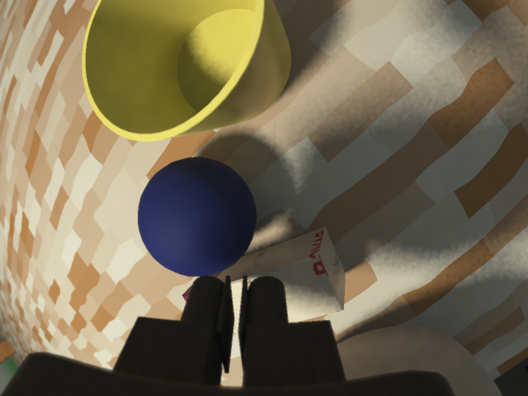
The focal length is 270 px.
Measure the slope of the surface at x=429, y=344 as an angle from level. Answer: 75 degrees.
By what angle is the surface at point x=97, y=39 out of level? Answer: 88 degrees.
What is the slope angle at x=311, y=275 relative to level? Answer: 0 degrees.
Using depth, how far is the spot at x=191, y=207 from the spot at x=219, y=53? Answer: 8.6 centimetres.
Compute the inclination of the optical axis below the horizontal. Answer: 68 degrees.
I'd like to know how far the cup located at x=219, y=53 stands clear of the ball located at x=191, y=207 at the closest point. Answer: 1.2 centimetres.
